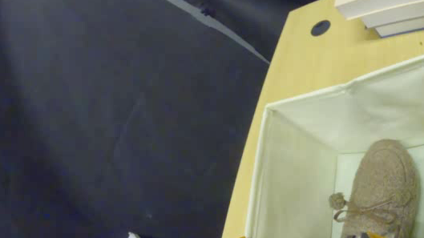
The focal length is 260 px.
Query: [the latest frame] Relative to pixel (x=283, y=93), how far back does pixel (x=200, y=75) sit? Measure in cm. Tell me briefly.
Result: Approximately 38.1cm.
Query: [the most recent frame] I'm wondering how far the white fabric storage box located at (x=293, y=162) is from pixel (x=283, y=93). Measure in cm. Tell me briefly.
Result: Straight line: 30.5cm.
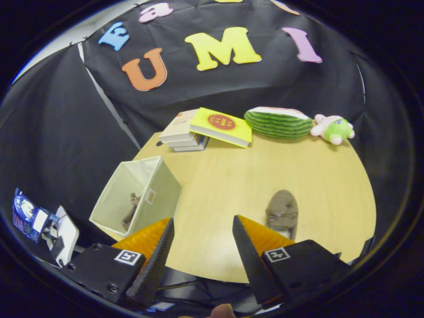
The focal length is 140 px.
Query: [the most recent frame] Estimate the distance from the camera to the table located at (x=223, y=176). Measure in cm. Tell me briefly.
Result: Close to 51.1cm.
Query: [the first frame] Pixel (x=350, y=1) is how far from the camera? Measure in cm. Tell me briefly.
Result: 33.3cm.
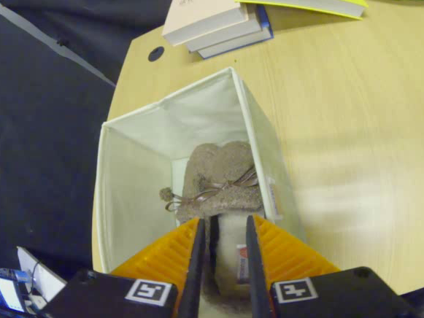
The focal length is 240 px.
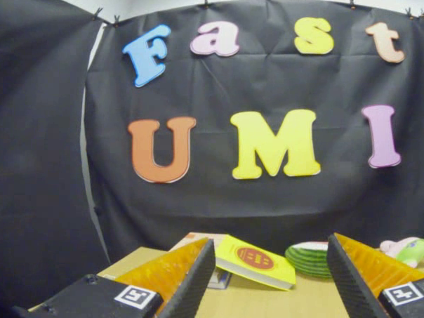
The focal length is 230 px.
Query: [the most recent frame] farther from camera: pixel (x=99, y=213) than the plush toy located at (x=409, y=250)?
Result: yep
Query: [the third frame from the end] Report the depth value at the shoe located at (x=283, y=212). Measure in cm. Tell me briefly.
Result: Around 28.7cm.
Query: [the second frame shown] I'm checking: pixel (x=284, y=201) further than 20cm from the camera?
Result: yep
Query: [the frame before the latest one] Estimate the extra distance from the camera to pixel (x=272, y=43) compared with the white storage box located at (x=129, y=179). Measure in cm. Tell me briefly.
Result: Just about 10.1cm.
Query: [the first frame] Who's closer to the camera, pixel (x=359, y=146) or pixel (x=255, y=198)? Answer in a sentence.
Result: The closer one is pixel (x=255, y=198).
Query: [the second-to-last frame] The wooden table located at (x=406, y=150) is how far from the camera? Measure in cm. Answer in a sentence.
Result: The wooden table located at (x=406, y=150) sits about 25.6cm away.
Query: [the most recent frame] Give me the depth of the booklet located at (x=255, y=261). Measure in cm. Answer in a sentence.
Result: The depth is 61.3cm.
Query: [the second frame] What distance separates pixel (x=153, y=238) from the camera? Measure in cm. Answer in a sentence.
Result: The depth is 9.4cm.
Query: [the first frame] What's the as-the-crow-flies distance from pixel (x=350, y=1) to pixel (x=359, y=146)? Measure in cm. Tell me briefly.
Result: Roughly 26.2cm in a straight line.
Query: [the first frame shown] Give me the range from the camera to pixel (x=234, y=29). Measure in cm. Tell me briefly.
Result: Close to 98.0cm.
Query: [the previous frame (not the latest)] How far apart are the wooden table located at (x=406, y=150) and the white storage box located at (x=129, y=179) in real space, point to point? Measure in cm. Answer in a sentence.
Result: It's about 39.5cm.
